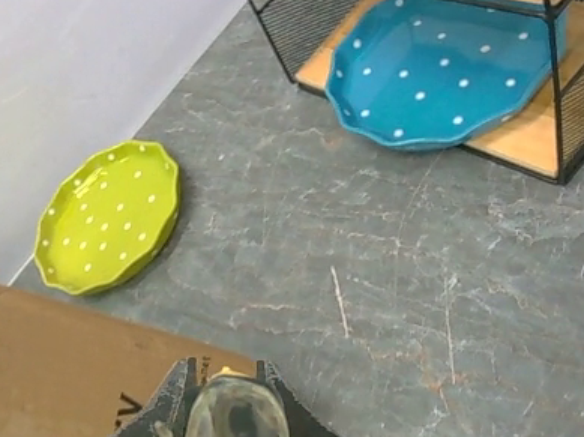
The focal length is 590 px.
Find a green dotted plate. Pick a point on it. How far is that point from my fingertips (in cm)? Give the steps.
Where the fingertips would meet: pixel (228, 373), depth ≈ 14.9 cm
Green dotted plate: pixel (107, 221), depth ≈ 65.8 cm
Ahead = object depth - fingertip depth = 65.8 - 14.9 = 50.9 cm
Right of the fingertips ≈ -14.2 cm
Down from the fingertips ≈ -9.9 cm
Total distance = √(ahead² + right² + down²) = √(50.9² + (-14.2)² + (-9.9)²) = 53.8 cm
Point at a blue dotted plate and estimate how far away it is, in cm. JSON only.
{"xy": [430, 71], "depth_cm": 50.7}
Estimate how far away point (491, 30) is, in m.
0.49
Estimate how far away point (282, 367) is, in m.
0.48
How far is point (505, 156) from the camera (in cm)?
45.3
